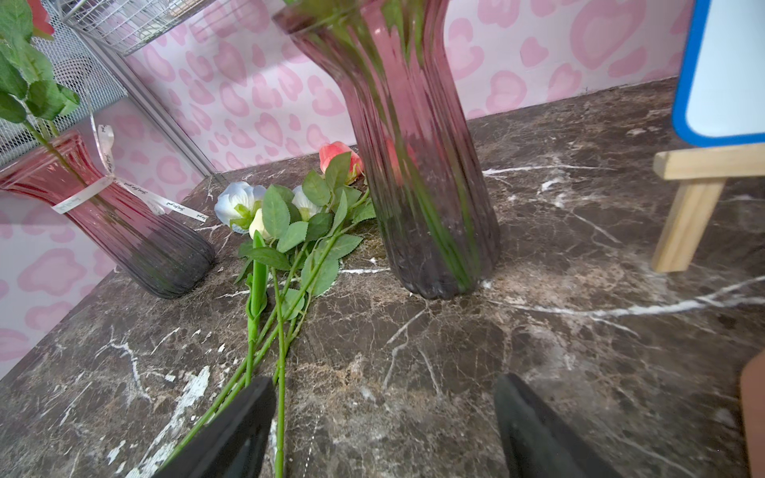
**From the camera's view, to sweep the tulip at pixel (330,150) away from the gripper, do you sweep to the left?**
yes

**If two balls were rolled at equal speed straight from the camera, one to the plain vase at pixel (375,42) and one to the tulip at pixel (330,150), which object would be hit first, the plain vase at pixel (375,42) or the tulip at pixel (330,150)?**
the plain vase

**Would the tulip at pixel (330,150) take up less of the picture if it were relocated to the plain vase at pixel (375,42)'s position?**
no

